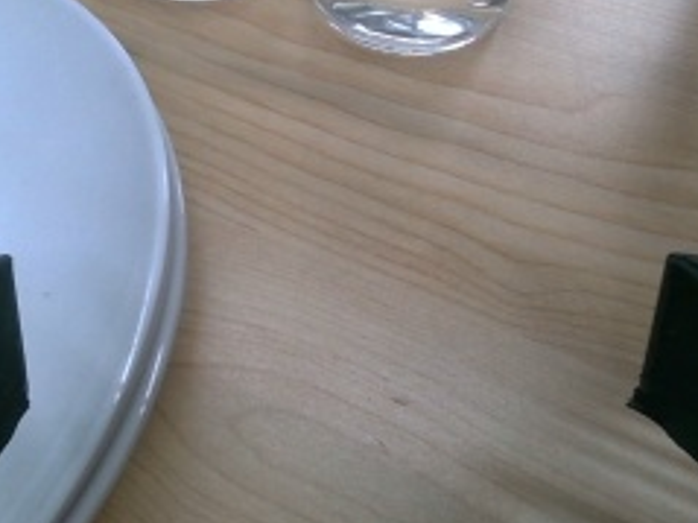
How much more depth does the point at (56, 4) have than the point at (223, 439)?
(A) 39 mm
(B) 26 mm
(B) 26 mm
Need depth of the point at (141, 51) from the camera.
(A) 187 mm
(B) 299 mm
(C) 476 mm
(D) 117 mm
(A) 187 mm
Distance of the point at (51, 7) from the lens?
(A) 159 mm
(B) 26 mm
(C) 47 mm
(D) 87 mm
(A) 159 mm
Give me the range from the camera to the point at (386, 273).
(A) 286 mm
(B) 155 mm
(B) 155 mm
The point at (56, 4) to the point at (223, 439), how far?
(A) 192 mm
(B) 120 mm
(B) 120 mm
How much distance separates the camera from the point at (229, 179)?
(A) 166 mm
(B) 347 mm
(A) 166 mm
How much distance separates the camera from the point at (600, 334)?
(A) 223 mm
(B) 328 mm
(C) 151 mm
(C) 151 mm
The point at (600, 334) and the point at (229, 179): distance?
(A) 97 mm
(B) 256 mm
(C) 60 mm
(D) 157 mm
(A) 97 mm
